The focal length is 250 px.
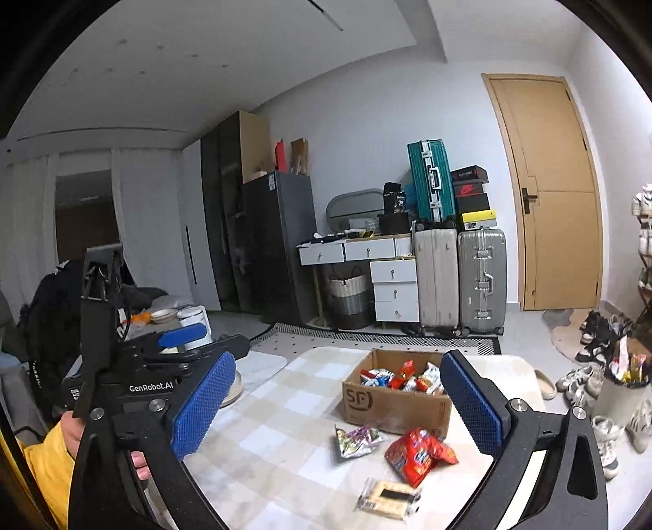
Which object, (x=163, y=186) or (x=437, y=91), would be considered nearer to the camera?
(x=437, y=91)

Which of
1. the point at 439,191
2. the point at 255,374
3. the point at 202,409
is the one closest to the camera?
the point at 202,409

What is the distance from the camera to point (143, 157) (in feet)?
8.92

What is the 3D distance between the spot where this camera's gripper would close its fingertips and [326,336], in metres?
2.35

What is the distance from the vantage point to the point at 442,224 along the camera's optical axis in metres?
1.94

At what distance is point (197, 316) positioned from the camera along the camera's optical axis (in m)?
1.12

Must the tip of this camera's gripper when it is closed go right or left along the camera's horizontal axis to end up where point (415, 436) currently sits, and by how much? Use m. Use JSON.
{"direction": "right", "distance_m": 0.131}

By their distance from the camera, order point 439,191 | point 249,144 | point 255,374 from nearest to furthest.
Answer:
point 255,374
point 439,191
point 249,144

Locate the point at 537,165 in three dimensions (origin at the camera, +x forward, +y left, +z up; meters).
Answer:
(1.831, -2.166, 1.260)

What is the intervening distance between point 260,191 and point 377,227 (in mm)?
1325

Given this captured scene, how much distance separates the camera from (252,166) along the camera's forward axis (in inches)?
109.65

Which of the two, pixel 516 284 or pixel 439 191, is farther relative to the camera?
pixel 516 284

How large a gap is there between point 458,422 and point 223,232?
3311mm

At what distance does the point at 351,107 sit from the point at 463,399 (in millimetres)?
3218

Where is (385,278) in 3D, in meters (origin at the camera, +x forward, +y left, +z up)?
(2.219, -0.433, 0.030)

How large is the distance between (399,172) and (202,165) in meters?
2.81

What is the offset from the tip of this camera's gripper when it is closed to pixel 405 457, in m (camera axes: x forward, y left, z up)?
(0.192, -0.110, -0.249)

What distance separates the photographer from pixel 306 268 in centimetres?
271.4

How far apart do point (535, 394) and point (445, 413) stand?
294 millimetres

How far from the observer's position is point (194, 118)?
100.72 inches

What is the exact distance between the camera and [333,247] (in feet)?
7.79

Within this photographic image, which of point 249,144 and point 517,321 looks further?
point 249,144

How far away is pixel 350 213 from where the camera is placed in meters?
2.64

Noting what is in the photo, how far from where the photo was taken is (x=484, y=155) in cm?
207.2

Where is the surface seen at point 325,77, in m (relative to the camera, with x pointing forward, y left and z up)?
(2.474, 0.158, 2.678)

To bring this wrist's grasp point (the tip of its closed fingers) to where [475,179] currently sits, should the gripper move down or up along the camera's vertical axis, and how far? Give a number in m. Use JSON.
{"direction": "up", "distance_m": 0.936}

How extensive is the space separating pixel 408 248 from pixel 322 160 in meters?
1.61
